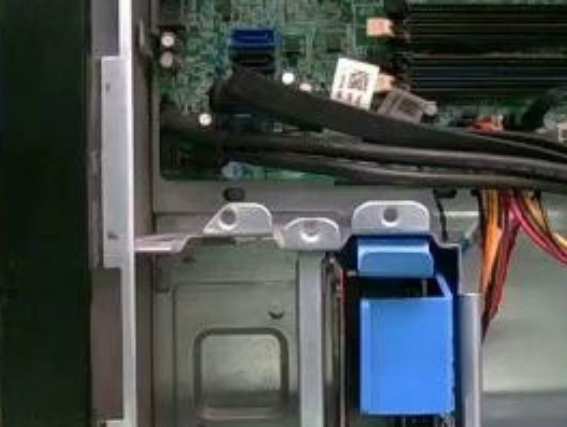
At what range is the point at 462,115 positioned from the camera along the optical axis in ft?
1.059

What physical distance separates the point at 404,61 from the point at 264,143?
3.02 inches

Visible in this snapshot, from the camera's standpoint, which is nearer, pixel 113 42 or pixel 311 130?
pixel 113 42

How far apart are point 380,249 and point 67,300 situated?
6.7 centimetres

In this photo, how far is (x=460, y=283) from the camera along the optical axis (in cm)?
20.2

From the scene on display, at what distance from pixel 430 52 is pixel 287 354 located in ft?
0.434

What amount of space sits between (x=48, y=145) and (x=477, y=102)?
0.196 meters

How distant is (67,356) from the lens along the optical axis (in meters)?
0.176

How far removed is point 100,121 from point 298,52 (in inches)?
6.38

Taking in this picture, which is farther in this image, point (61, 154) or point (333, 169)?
point (333, 169)

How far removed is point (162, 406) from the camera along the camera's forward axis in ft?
1.133

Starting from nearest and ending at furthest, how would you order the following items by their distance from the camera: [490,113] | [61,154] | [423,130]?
1. [61,154]
2. [423,130]
3. [490,113]

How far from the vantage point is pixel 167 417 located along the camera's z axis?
345 mm

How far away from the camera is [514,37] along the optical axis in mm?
322

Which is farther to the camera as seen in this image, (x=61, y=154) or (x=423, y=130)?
(x=423, y=130)

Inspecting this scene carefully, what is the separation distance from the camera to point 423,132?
26.2 centimetres

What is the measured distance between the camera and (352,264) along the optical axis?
7.73 inches

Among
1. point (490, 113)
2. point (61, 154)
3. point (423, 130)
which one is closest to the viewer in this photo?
point (61, 154)

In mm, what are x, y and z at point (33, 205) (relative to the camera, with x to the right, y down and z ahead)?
(-50, -2, 176)

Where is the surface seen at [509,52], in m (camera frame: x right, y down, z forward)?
(0.088, -0.062, 0.325)

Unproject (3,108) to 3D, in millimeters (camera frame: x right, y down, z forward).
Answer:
(-56, -21, 176)

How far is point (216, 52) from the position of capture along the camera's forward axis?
33.3 centimetres

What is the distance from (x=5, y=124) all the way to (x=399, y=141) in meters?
0.126
